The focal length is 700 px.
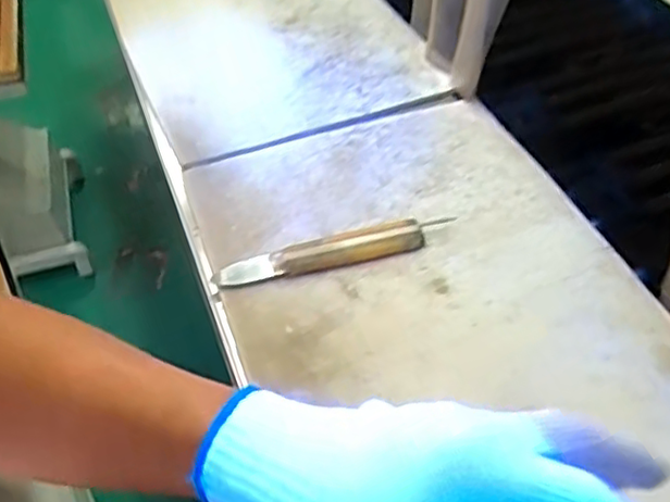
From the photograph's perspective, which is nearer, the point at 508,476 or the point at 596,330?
the point at 508,476

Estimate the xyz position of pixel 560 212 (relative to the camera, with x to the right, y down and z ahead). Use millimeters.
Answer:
(184, -32, 572)

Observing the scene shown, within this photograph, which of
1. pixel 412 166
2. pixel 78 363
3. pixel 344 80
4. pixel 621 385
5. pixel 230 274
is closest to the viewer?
pixel 78 363

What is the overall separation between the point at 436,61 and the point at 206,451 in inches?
22.14

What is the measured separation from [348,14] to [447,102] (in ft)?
0.691

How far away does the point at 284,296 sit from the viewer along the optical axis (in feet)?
1.705

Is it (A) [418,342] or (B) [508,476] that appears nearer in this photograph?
(B) [508,476]

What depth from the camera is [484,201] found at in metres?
0.589

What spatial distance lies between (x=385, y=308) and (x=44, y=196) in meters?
1.221

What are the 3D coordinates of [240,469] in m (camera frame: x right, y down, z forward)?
(-0.037, 0.085, 0.273)

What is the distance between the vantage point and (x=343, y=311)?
51.4 cm

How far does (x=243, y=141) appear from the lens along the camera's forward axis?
0.656 meters

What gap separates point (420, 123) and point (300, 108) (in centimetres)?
12.0

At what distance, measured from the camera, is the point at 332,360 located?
48.3 cm

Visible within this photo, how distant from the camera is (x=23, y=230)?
1489 millimetres

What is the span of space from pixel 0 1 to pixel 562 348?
1331 mm

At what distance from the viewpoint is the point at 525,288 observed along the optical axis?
0.519 meters

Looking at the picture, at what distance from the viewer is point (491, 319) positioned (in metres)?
0.501

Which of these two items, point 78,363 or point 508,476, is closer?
point 508,476

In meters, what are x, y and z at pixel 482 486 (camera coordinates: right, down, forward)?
(0.056, 0.090, 0.267)

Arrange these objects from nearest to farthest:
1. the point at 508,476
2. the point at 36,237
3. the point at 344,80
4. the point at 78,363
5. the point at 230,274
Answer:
the point at 508,476 → the point at 78,363 → the point at 230,274 → the point at 344,80 → the point at 36,237

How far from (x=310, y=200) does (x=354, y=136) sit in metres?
0.102

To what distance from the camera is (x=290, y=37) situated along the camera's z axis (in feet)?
2.580
